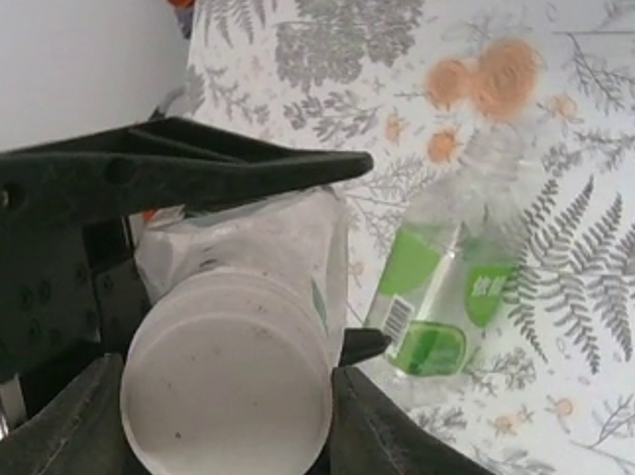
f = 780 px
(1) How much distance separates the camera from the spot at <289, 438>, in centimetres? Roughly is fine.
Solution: Roughly 14 cm from the viewpoint.
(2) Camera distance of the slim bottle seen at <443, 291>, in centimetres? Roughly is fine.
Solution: 43 cm, roughly.
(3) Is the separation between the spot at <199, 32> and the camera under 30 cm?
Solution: No.
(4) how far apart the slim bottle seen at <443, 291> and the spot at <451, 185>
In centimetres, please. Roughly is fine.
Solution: About 9 cm.
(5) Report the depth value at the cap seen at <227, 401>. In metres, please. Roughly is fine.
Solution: Approximately 0.14 m.
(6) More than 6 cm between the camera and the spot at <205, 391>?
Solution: Yes.
